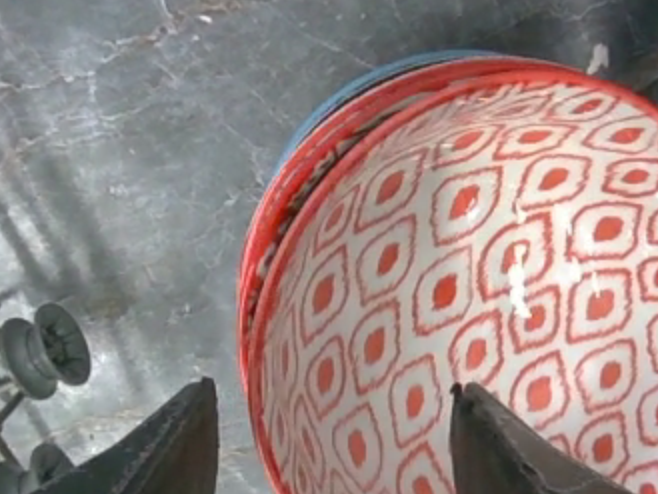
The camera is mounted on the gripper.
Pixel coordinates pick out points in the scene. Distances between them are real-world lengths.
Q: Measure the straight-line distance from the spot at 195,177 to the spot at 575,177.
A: approximately 138 mm
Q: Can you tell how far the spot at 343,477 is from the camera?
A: approximately 189 mm
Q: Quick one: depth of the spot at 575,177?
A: approximately 189 mm
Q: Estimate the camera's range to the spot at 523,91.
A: approximately 160 mm
